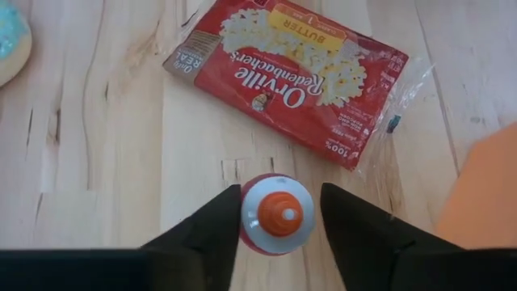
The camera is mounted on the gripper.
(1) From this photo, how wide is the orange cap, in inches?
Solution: 0.6 in
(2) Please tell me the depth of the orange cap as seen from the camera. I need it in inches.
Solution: 3.4 in
